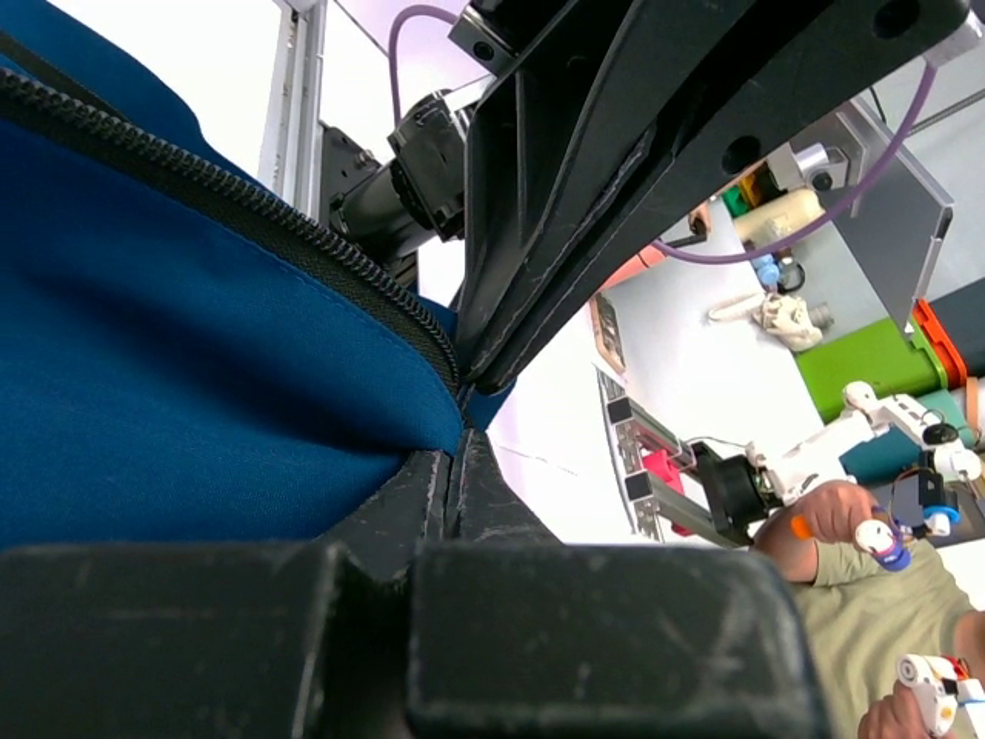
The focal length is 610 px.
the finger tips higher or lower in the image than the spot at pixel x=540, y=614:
Higher.
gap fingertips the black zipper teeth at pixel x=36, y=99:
0.10 m.
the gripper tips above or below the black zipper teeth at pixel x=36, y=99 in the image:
Below.
